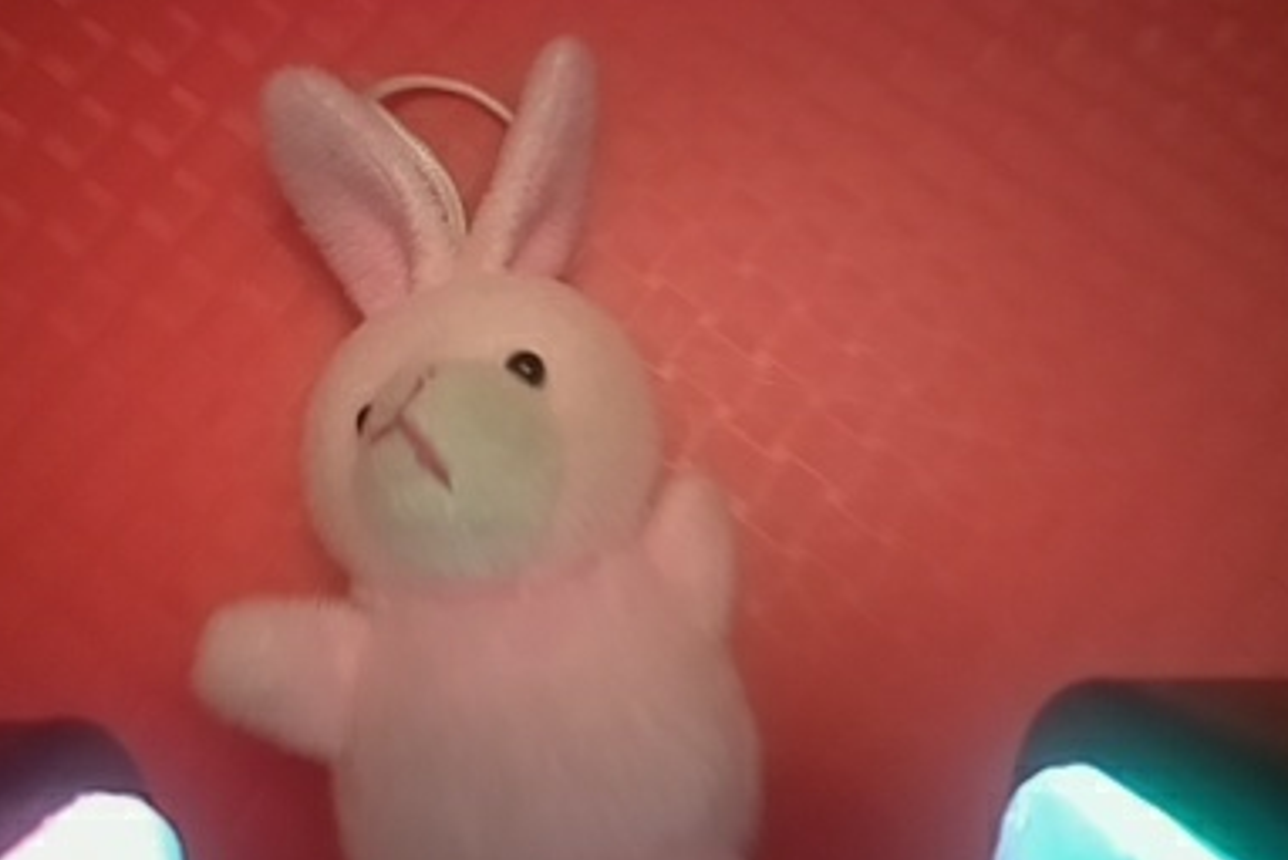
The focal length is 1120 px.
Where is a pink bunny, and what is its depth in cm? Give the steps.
Position in the image: (517, 696)
Edges: (204, 650), (734, 566)
Span in pixels = √((734 − 204)² + (650 − 566)²) = 537 px
True span ≈ 5.2 cm
Distance = focal length × true span ÷ span in pixels = 1120 × 5.2 ÷ 537 = 10.8 cm
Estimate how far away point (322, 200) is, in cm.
12.6
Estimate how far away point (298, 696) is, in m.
0.104
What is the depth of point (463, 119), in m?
0.142
